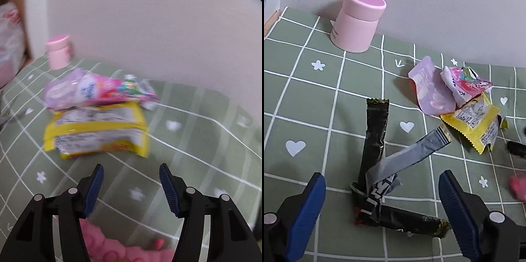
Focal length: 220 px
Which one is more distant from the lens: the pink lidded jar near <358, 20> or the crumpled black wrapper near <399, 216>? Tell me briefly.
The pink lidded jar is further.
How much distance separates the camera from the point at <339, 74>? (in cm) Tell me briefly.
The depth is 23.4 centimetres.
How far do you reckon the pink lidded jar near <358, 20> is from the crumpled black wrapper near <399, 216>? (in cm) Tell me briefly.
Roughly 22.0 centimetres in a straight line.
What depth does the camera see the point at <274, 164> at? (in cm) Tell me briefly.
15.1 centimetres.
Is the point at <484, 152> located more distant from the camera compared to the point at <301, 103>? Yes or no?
yes
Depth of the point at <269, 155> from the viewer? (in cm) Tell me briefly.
Somewhere near 15.2 centimetres.
